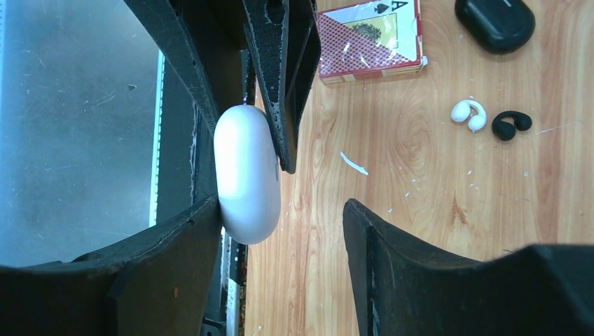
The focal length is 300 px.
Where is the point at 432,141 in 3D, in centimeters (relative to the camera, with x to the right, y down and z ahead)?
(12.3, -2.2, 26.6)

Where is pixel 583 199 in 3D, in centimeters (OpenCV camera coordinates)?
(22.2, 2.6, 22.8)

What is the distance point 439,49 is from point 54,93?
0.522 metres

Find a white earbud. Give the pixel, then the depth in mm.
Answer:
(466, 113), 246 mm

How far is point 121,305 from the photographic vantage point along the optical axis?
6.0 centimetres

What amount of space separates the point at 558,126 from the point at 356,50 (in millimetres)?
172

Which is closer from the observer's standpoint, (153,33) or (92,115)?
(153,33)

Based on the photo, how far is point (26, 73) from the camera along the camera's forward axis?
47.0cm

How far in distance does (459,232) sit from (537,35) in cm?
17.3

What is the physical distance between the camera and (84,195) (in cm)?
42.0

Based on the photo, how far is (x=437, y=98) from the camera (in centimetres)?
26.5

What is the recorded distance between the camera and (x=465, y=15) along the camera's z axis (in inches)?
9.55

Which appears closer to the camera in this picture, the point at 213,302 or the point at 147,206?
the point at 213,302

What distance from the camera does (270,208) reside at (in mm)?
138

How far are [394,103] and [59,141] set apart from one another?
0.470 meters

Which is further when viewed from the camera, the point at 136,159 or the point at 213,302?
the point at 136,159

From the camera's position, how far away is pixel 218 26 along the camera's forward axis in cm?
15.7

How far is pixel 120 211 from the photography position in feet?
1.294
